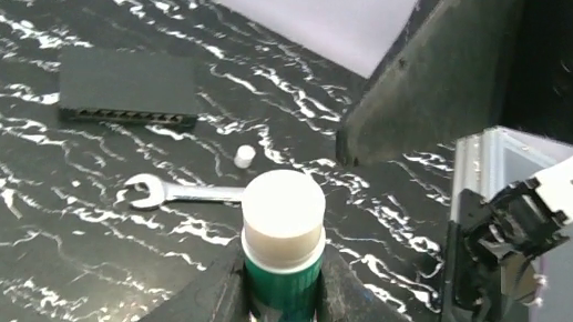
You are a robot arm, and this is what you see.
The span of the flat black block along its longest direction is 16 cm.
The distance between the lens and the flat black block is 58 cm.
